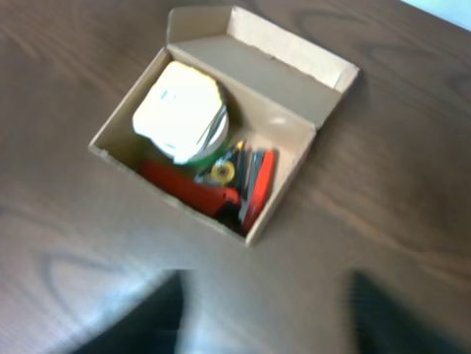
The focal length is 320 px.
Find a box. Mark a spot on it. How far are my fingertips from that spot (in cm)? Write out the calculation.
Where the fingertips would meet: at (266, 292), depth ≈ 9.5 cm
Box: at (286, 80), depth ≈ 38.9 cm
Ahead = object depth - fingertip depth = 38.9 - 9.5 = 29.4 cm
Right of the fingertips ≈ 2.4 cm
Down from the fingertips ≈ -15.1 cm
Total distance = √(ahead² + right² + down²) = √(29.4² + 2.4² + (-15.1)²) = 33.1 cm
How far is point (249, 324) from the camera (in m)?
0.370
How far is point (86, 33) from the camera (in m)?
0.466
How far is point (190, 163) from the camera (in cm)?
36.8
